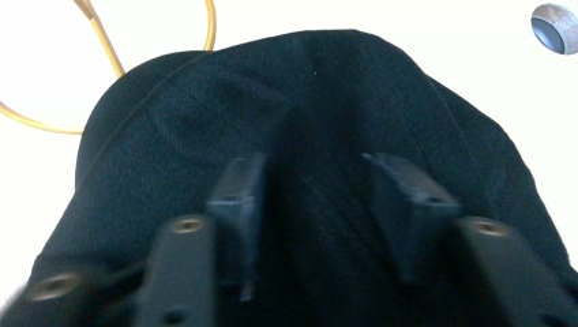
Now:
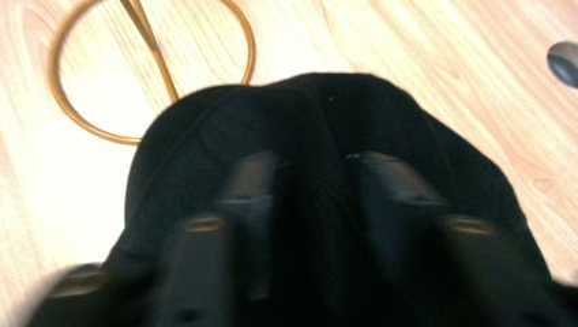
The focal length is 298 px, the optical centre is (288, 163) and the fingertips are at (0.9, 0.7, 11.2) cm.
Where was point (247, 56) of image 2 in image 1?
[208, 19]
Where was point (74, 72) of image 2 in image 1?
out of view
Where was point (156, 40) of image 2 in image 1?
[93, 5]
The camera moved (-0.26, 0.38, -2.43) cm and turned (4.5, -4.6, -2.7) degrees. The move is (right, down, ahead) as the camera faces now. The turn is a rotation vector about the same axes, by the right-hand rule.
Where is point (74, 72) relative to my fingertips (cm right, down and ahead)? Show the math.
In image 1: out of view, so can't triangulate
Depth ≈ 22.8 cm
Right of the camera ≈ -16.6 cm
Down from the camera ≈ -7.0 cm
Offset = (right, down, depth) − fingertips = (-16.6, -7.0, 22.8) − (0.9, 0.7, 11.2) = (-17.5, -7.7, 11.6) cm
Between the fingers? no
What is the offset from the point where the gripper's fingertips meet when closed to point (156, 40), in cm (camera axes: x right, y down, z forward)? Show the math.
In image 1: (93, 5)
Lens distortion: small
Corrected for the turn = (93, 5) rotated by (-4.5, 4.6, 2.7) degrees = (138, 32)
Parallax in x = 138 − 156 = -18 px
Pixels from centre = 138 − 288 = -150 px
Depth = (focal length × move right − pixels from centre × move ahead) ÷ parallax = (298 × (-0.26) − (-150) × (-2.43)) ÷ (-18) = (-77.48 − 364.5) ÷ (-18) = -441.98 ÷ (-18) = 24.6 cm
Right of the camera ≈ -11.0 cm
Down from the camera ≈ -10.3 cm
Offset = (right, down, depth) − fingertips = (-11.0, -10.3, 24.6) − (0.9, 0.7, 11.2) = (-11.9, -11.0, 13.4) cm
Between the fingers? no
